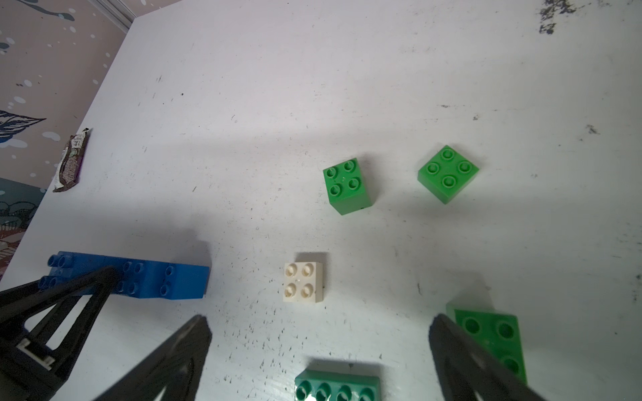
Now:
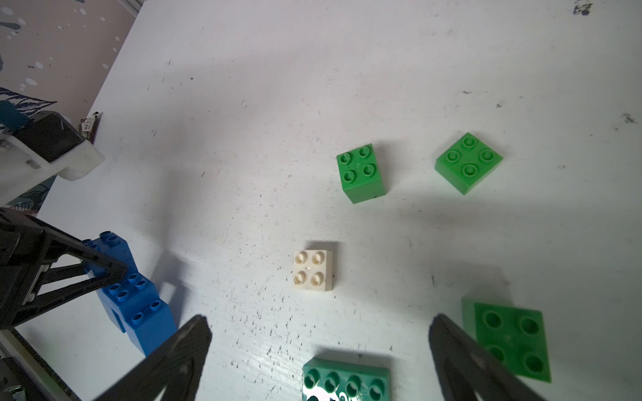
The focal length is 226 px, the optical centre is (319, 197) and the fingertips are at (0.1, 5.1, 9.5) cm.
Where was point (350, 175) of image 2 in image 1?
[336, 188]
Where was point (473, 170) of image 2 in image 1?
[452, 181]
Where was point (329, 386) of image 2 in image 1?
[321, 397]
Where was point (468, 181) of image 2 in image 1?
[448, 192]
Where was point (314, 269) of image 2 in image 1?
[304, 281]
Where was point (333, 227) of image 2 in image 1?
[322, 238]
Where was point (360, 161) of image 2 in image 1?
[345, 175]
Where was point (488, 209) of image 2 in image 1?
[468, 217]
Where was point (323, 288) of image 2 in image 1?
[313, 300]
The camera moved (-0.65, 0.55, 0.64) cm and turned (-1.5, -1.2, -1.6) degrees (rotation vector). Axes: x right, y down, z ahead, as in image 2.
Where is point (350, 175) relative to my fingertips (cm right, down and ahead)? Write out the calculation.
Match in image 1: (336, 188)
Lens distortion: small
Without the rotation = (336, 188) rotated by (1.5, 1.2, 1.6) degrees = (341, 183)
Parallax in x = 341 − 350 = -9 px, too small to triangulate
Depth ≈ 18.6 cm
Right of the camera = (x − centre x) × depth / focal length = (350 − 319) × 18.6 / 226 = 2.6 cm
Down from the camera = (y − centre y) × depth / focal length = (175 − 197) × 18.6 / 226 = -1.8 cm
Offset = (right, down, depth) − fingertips = (2.6, -1.8, 18.6) − (0.1, 5.1, 9.5) = (2.5, -6.9, 9.1) cm
Is that point where the fingertips would close? no
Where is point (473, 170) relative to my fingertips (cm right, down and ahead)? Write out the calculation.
Match in image 1: (452, 181)
Lens distortion: small
Without the rotation = (452, 181) rotated by (1.5, 1.2, 1.6) degrees = (459, 179)
Parallax in x = 459 − 473 = -14 px
Pixels from centre = 459 − 319 = 140 px
Depth = (focal length × move right − pixels from centre × move ahead) / parallax = (226 × (-0.65) − 140 × 0.64) / (-14) = (-146.9 − 89.6) / (-14) = -236.5 / (-14) = 16.9 cm
Right of the camera = (x − centre x) × depth / focal length = (473 − 319) × 16.9 / 226 = 11.5 cm
Down from the camera = (y − centre y) × depth / focal length = (170 − 197) × 16.9 / 226 = -2.0 cm
Offset = (right, down, depth) − fingertips = (11.5, -2.0, 16.9) − (0.1, 5.1, 9.5) = (11.4, -7.1, 7.4) cm
Is that point where the fingertips would close? no
